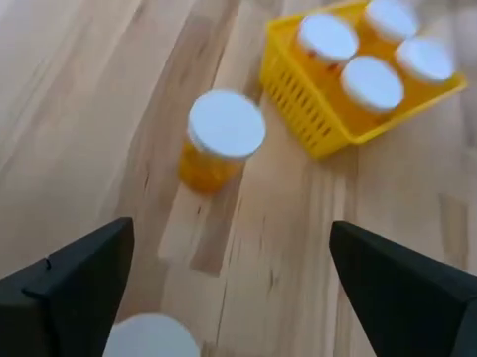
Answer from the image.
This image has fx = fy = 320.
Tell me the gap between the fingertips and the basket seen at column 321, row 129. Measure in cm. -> 16.1 centimeters
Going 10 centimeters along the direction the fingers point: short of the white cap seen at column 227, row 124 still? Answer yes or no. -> no
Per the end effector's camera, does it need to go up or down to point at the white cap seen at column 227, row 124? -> up
